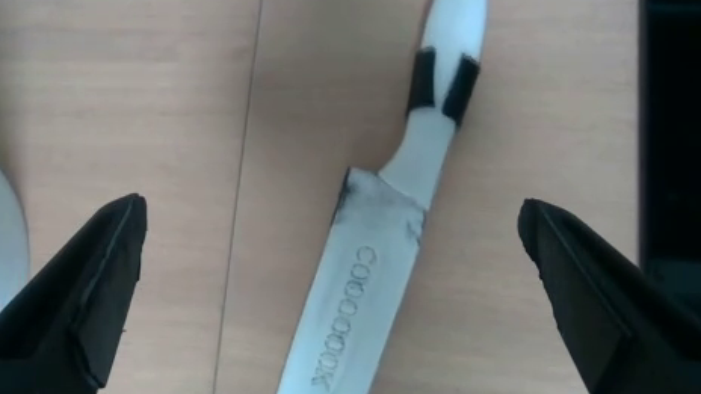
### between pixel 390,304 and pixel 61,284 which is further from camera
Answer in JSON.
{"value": "pixel 390,304"}

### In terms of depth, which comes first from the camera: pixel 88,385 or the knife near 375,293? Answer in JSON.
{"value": "pixel 88,385"}

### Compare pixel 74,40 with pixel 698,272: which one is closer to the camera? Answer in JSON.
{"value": "pixel 698,272"}

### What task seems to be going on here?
The gripper seems to be lined up over a knife, perhaps to pick it up.

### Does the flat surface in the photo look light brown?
Yes, it does.

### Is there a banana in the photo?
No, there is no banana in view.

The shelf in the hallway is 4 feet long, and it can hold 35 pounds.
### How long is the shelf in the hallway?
4 feet

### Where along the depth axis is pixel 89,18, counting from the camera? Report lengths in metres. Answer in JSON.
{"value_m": 0.279}

